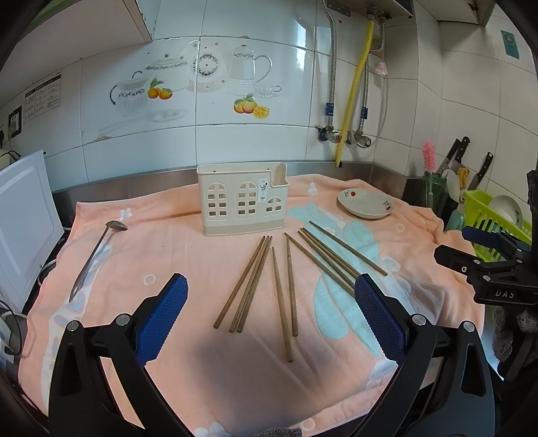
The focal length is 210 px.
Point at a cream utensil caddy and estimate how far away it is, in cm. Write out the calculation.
Location: (242, 198)
Opposite edges: (200, 200), (286, 195)
Apparent span = √((286 − 200)² + (200 − 195)²) = 86 px
Physical span ≈ 18.4 cm
Distance from the camera = focal length × physical span ÷ apparent span = 210 × 18.4 ÷ 86 = 44.9 cm
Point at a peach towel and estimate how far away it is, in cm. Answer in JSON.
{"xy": [167, 252], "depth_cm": 37.0}
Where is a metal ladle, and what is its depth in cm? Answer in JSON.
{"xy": [116, 225], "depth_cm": 38.2}
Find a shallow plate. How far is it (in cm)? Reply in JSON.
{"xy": [364, 203], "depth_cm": 62.3}
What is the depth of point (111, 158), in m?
0.405
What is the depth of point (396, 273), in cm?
35.1
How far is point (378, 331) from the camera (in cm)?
7.5
